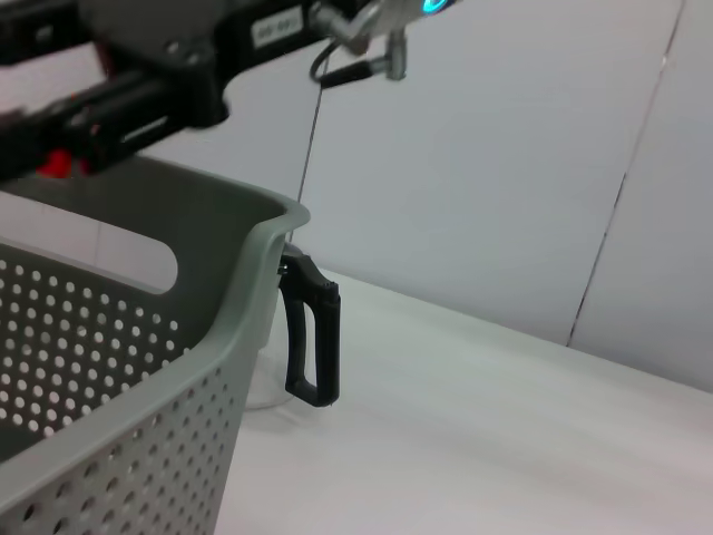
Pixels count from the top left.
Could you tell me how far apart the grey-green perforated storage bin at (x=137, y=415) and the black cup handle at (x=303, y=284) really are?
30.5 cm.
